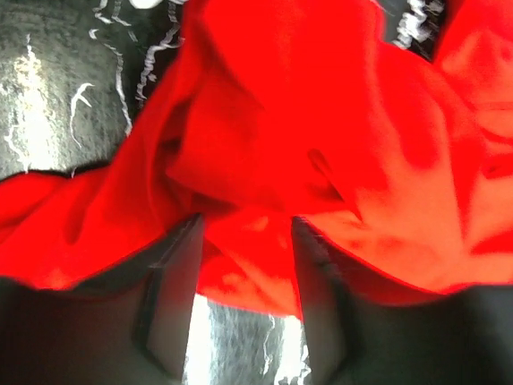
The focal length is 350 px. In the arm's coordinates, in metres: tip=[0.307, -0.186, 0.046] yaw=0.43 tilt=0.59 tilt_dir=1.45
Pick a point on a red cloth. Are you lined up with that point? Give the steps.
Red cloth: pixel (284, 113)
Going straight down, the gripper lands at: (240, 218)
Error right in the image ~ 0.014 m
Error up in the image ~ 0.048 m
Image right, in the arm's axes = (cos(yaw), sin(yaw)) = (cos(0.43), sin(0.43)) = (0.909, 0.417)
Image up, in the arm's axes = (-sin(yaw), cos(yaw)) = (-0.417, 0.909)
Move = error right * image right + error up * image up = 0.014 * (0.909, 0.417) + 0.048 * (-0.417, 0.909) = (-0.007, 0.049) m
Target = tip + move = (0.307, -0.186) + (-0.007, 0.049) = (0.300, -0.137) m
Distance to move = sqrt((-0.007)**2 + 0.049**2) = 0.049 m
Lined up (within 0.02 m)? 0.049 >= 0.02, so no
